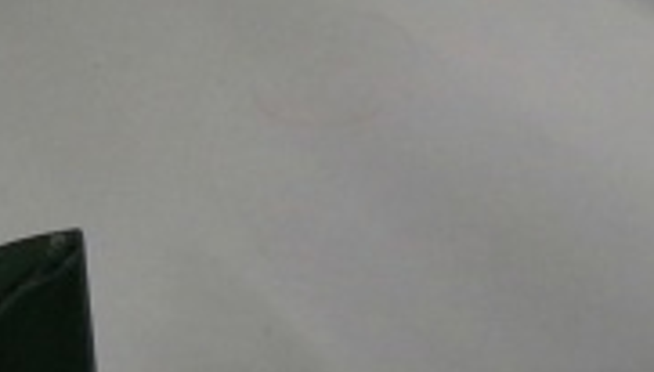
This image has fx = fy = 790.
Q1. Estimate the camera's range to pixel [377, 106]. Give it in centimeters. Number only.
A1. 17.5

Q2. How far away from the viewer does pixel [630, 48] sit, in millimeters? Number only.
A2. 172

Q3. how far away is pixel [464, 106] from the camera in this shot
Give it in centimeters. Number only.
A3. 17.0

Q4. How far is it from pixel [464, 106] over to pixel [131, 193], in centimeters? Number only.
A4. 7.4

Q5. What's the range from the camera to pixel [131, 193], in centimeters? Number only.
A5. 17.2

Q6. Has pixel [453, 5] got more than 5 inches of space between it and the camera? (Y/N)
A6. Y

